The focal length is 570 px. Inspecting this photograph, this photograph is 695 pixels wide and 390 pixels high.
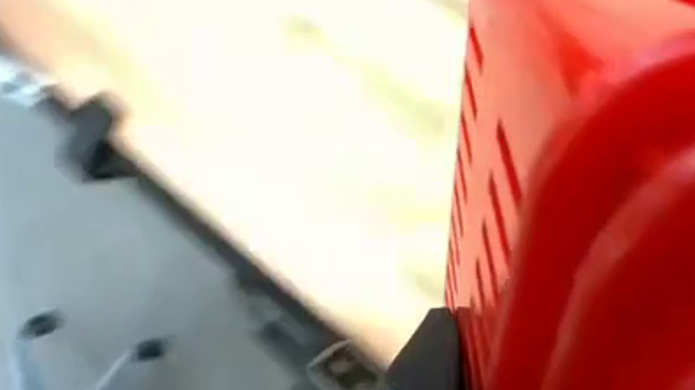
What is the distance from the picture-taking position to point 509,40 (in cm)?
6.9

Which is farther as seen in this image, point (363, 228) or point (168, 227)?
point (168, 227)

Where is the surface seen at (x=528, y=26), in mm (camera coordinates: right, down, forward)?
(20, -19, 62)

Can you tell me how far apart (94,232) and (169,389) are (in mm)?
458

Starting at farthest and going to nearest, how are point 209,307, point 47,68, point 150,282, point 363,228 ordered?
point 150,282 > point 47,68 > point 209,307 > point 363,228

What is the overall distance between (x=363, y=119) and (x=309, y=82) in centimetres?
4.3

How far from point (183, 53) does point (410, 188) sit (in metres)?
0.181

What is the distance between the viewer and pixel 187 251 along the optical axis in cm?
41.1

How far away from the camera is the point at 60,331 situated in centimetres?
166.4

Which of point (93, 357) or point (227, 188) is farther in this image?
point (93, 357)

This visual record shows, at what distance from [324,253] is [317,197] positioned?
0.036 metres

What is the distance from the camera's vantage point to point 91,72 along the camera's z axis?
43.2 centimetres

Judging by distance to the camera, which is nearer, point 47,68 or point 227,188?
point 227,188

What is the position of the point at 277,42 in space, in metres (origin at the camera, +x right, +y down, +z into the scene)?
(-0.042, -0.094, 0.366)

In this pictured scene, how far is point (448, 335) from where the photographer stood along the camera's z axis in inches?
3.55

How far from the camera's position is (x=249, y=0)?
0.372 meters

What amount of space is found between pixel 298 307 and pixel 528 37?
0.331 metres

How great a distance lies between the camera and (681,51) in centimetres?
4.5

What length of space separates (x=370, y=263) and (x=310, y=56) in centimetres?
13.2

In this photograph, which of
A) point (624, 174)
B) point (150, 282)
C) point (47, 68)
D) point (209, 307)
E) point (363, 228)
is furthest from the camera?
point (150, 282)

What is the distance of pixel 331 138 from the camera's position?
1.167 ft

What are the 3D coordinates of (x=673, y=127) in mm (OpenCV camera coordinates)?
(28, -6, 46)

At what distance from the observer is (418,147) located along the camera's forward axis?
332mm
